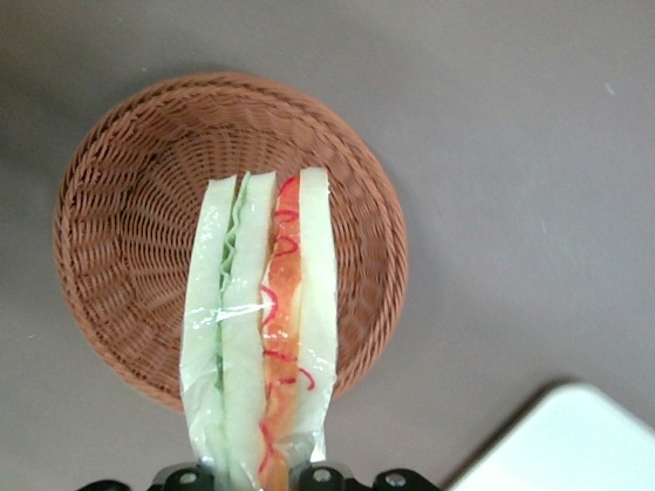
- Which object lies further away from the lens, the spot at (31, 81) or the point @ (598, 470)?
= point @ (598, 470)
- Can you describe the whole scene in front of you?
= A clear-wrapped sandwich with pale bread and green and orange-red fillings is held over a round reddish-brown wicker basket. The basket sits on a plain grey surface, and the rounded corner of a white object shows at the lower right. Black gripper parts are visible along the bottom edge.
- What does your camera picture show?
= It shows a wrapped sandwich at your gripper, above a round woven basket on a grey surface.
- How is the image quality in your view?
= Slightly soft and grainy
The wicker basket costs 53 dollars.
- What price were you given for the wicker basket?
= 53 dollars
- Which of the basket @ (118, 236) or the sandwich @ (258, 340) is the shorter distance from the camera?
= sandwich
